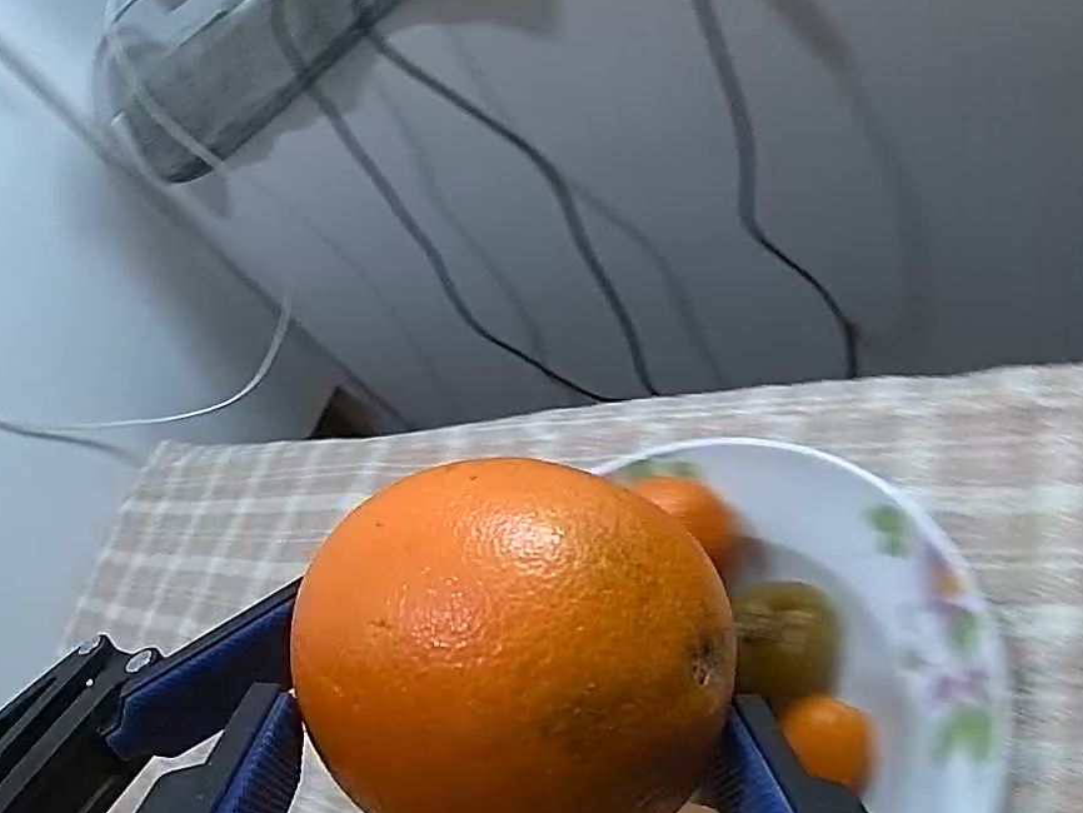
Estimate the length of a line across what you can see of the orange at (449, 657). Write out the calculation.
Actual size ≈ 6.4 cm
Opposite edges: (290, 655), (733, 661)
Size in pixels = √((733 − 290)² + (661 − 655)²) = 443 px
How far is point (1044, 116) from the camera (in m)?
0.27
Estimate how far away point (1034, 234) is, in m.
0.32
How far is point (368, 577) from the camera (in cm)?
10.5
